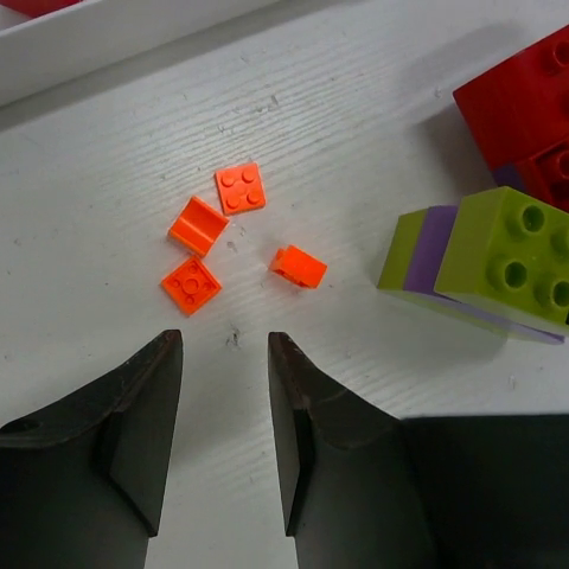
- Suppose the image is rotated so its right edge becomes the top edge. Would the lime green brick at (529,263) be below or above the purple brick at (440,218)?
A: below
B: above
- B
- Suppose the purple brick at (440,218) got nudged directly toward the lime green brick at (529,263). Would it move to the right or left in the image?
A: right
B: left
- A
